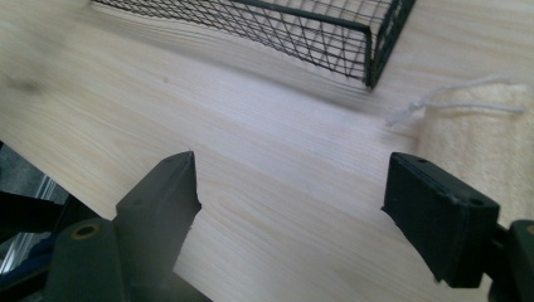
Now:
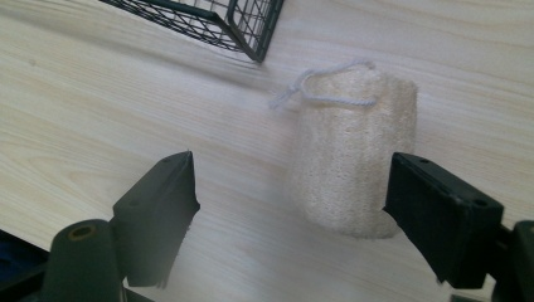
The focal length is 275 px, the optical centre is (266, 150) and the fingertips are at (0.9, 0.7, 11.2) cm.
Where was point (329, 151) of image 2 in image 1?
[470, 156]
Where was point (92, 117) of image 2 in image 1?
[206, 127]
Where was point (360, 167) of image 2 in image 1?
[510, 173]
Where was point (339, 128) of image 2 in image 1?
[482, 134]
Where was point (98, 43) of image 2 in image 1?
[223, 67]
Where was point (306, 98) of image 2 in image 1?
[440, 108]
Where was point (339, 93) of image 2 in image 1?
[480, 102]
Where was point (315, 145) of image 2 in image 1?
[451, 151]
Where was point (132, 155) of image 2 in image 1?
[236, 163]
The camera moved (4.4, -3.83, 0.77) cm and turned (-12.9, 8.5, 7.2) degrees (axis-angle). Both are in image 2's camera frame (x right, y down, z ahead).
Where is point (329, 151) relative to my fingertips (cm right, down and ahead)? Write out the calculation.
Match in image 1: (470, 156)
Lens distortion: small
Corrected for the turn = (470, 156) rotated by (12.9, -8.5, -7.2) degrees = (413, 74)
Shift in x = 413 - 329 = 84 px
Pixels from centre = 413 - 266 = 147 px
Depth = (focal length * move right - pixels from centre * move ahead) / shift = (275 * 4.4 - 147 * 0.77) / 84 = (1210 - 113.19) / 84 = 1096.81 / 84 = 13.1 cm
Right of the camera = (x - centre x) * depth / focal length = (329 - 266) * 13.1 / 275 = 3.0 cm
Down from the camera = (y - centre y) * depth / focal length = (151 - 150) * 13.1 / 275 = 0.0 cm
Offset = (right, down, depth) - fingertips = (3.0, 0.0, 13.1) - (0.9, 0.7, 11.2) = (2.1, -0.7, 1.9) cm
Would the fingertips close on that exact spot? no
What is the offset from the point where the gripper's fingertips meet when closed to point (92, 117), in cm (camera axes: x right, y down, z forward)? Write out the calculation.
Match in image 1: (206, 127)
Lens distortion: small
Corrected for the turn = (206, 127) rotated by (12.9, -8.5, -7.2) degrees = (151, 71)
Shift in x = 151 - 92 = 59 px
Pixels from centre = 151 - 266 = -115 px
Depth = (focal length * move right - pixels from centre * move ahead) / shift = (275 * 4.4 - (-115) * 0.77) / 59 = (1210 - (-88.55)) / 59 = 1298.55 / 59 = 22.0 cm
Right of the camera ~ -14.1 cm
Down from the camera ~ -2.7 cm
Offset = (right, down, depth) - fingertips = (-14.1, -2.7, 22.0) - (0.9, 0.7, 11.2) = (-15.0, -3.4, 10.8) cm
Would the fingertips close on that exact spot? no
